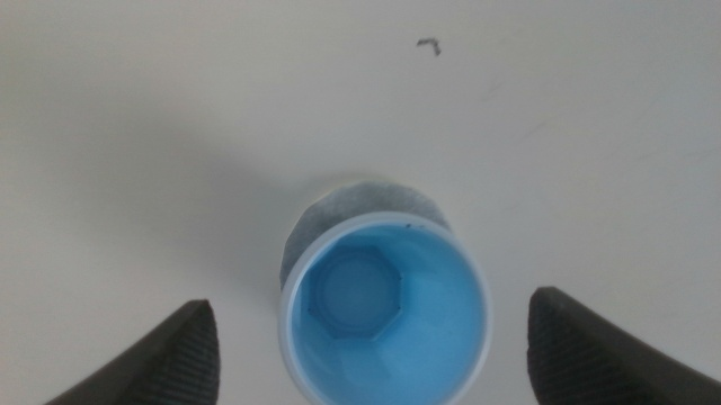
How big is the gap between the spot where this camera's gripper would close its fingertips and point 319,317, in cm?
13.1

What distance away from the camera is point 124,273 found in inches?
9.16

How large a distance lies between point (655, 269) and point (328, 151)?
187 millimetres

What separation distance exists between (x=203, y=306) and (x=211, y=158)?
149mm

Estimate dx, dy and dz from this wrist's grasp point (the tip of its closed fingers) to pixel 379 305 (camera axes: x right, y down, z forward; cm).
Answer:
(0.5, 2.0, 13.1)

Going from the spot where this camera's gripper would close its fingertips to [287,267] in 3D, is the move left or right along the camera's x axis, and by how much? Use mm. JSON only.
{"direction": "left", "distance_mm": 39}

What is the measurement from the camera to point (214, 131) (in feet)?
0.82

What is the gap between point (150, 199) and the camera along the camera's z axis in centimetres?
24.6

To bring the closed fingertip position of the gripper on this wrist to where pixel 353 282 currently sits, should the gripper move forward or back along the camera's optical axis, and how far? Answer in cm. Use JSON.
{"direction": "forward", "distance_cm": 13.0}

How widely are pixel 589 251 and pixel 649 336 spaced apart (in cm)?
5.6

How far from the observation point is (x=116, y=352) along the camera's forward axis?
0.23 metres

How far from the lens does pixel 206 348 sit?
0.11 m

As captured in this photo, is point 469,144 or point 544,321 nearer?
point 544,321

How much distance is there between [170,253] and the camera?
0.783 feet

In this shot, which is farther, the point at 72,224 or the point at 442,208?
the point at 442,208

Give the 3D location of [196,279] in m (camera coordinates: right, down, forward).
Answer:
(-0.076, 0.036, 0.238)

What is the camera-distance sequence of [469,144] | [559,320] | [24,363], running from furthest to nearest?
1. [469,144]
2. [24,363]
3. [559,320]

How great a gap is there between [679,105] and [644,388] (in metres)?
0.27

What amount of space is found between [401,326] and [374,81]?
0.13 metres

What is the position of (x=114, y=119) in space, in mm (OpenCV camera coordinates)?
(-117, -40, 244)

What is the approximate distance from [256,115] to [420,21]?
10.1 centimetres

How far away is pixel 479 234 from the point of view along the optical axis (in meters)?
0.27

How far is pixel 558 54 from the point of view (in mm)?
281

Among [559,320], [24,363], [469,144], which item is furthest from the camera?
[469,144]

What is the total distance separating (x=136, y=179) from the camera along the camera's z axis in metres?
0.24

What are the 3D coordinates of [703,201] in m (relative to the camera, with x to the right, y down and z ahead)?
(0.193, 0.000, 0.288)

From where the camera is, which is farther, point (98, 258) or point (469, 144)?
point (469, 144)
